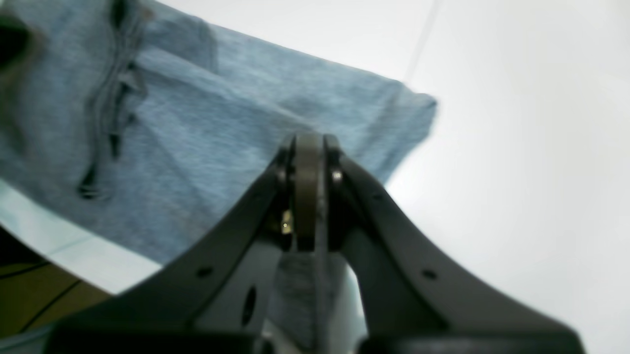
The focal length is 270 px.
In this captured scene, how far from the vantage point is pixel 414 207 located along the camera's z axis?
0.204m

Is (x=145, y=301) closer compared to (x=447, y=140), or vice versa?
(x=145, y=301)

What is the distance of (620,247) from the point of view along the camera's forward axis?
0.187m

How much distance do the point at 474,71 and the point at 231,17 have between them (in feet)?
0.667

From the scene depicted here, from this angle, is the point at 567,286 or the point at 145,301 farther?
the point at 567,286

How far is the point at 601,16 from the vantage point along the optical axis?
201 millimetres

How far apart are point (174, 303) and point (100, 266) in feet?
0.782

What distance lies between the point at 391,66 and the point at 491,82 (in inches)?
3.02

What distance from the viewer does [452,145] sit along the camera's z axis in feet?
0.671

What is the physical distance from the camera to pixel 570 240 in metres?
0.191

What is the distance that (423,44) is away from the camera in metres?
0.213

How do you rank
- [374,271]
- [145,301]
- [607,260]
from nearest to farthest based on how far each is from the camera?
[145,301] → [374,271] → [607,260]

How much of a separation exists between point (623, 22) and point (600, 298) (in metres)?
0.206

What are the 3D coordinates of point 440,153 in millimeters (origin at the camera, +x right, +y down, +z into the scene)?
(94, -18, 205)

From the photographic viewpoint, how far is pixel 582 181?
19.3 cm

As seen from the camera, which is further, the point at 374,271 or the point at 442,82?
the point at 442,82

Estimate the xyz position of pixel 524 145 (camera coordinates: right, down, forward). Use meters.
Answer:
(0.155, -0.024, 0.200)

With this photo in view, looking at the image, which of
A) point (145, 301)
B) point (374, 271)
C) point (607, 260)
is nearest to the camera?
point (145, 301)

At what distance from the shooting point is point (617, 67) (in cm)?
19.7

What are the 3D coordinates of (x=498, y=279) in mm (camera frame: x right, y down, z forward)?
(132, 74, 194)

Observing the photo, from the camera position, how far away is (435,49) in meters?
0.212

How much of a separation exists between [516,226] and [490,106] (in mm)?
91
